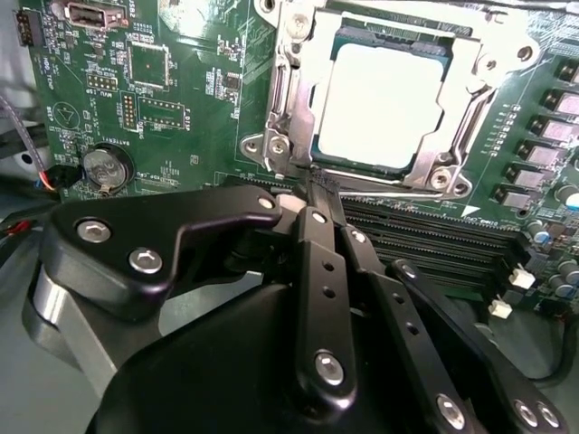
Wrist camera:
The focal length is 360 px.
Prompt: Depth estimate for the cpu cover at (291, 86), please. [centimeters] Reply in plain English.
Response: The cpu cover at (291, 86) appears at a camera distance of 13.6 centimeters.

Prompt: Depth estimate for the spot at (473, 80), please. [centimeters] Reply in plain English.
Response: The spot at (473, 80) appears at a camera distance of 13.1 centimeters.

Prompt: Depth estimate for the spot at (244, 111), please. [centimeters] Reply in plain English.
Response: The spot at (244, 111) appears at a camera distance of 15.0 centimeters.

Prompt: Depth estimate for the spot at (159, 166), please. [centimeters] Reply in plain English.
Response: The spot at (159, 166) appears at a camera distance of 16.8 centimeters.

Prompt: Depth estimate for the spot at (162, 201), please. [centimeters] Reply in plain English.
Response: The spot at (162, 201) appears at a camera distance of 9.1 centimeters.

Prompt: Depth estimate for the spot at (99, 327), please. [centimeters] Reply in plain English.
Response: The spot at (99, 327) appears at a camera distance of 6.7 centimeters.

